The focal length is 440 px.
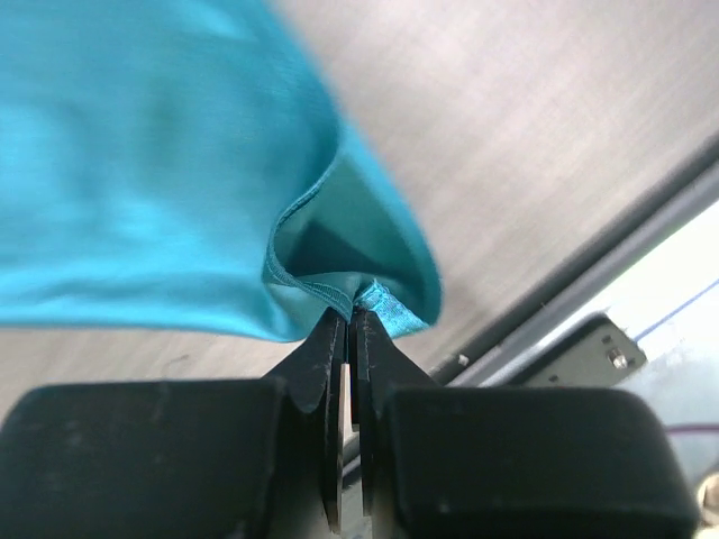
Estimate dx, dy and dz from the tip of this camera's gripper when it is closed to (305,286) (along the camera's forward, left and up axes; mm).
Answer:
(13, 18, 11)

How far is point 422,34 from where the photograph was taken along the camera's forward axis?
0.151m

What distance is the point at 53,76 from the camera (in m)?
0.132

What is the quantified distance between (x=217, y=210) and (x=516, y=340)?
7.80 inches

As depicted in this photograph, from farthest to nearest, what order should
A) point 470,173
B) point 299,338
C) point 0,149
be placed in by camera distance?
point 299,338 > point 470,173 > point 0,149

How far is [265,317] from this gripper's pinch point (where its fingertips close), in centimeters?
6.9

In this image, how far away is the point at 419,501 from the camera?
1.41 inches

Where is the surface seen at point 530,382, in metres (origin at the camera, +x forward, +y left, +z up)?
(0.276, -0.107, -0.072)

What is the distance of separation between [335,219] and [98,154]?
8.5cm

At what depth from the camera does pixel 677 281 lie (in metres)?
0.259

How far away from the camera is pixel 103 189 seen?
0.512ft

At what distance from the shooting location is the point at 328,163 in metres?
0.169

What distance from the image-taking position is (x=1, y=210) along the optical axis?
15.3cm

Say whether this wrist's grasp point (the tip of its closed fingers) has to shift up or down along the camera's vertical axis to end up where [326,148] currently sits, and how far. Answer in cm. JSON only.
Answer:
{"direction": "up", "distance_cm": 6.3}

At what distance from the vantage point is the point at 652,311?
271 mm

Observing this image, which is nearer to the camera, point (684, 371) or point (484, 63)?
point (484, 63)

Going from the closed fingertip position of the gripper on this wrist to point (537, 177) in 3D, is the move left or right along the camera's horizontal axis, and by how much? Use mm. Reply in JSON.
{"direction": "right", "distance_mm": 82}

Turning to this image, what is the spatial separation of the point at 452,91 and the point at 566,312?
16.2 cm

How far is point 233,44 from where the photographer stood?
13.8cm

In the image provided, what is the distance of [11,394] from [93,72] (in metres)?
0.160

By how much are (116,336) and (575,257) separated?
0.758 ft

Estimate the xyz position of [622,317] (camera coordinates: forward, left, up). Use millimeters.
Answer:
(269, -161, -30)

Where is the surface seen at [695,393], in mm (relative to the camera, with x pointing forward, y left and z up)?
(340, -262, -98)

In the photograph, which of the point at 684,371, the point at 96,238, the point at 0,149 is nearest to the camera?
the point at 0,149

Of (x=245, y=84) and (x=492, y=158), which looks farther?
(x=492, y=158)

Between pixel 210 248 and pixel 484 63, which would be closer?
pixel 484 63

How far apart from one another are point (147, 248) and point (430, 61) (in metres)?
0.130
